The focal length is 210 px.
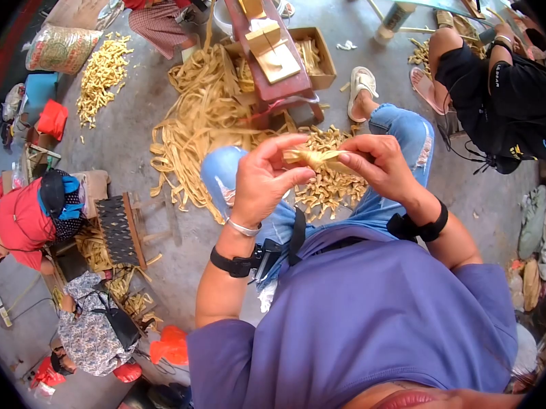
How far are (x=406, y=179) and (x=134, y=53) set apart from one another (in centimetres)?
156.6

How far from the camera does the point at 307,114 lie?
2.629 ft

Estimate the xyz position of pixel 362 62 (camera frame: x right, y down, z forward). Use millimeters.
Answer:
(413, -651, 738)

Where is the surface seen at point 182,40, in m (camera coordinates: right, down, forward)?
(-0.419, -0.753, 0.678)

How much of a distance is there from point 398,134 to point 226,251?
1.393 ft

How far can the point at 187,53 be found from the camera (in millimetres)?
754

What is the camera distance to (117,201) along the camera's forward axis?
2.306 ft

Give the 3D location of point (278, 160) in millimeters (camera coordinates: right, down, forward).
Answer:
(8, -61, 285)

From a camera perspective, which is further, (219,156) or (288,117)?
(288,117)

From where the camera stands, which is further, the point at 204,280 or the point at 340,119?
the point at 340,119

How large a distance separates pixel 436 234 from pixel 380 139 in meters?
0.176

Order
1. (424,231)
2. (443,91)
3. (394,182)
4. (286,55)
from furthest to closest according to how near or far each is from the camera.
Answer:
1. (443,91)
2. (286,55)
3. (424,231)
4. (394,182)

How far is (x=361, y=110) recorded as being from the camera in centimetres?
68.6

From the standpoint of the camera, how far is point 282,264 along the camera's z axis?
1.420 ft

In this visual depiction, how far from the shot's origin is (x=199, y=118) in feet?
2.652

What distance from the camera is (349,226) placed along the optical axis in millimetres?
417

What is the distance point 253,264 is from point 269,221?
12.8cm

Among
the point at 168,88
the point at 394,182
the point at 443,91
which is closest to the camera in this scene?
the point at 394,182

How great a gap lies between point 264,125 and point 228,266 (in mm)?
610

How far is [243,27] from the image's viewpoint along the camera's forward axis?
1.256 feet

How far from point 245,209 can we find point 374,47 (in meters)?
1.007

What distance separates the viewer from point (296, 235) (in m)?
0.443

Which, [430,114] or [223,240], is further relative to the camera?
[430,114]
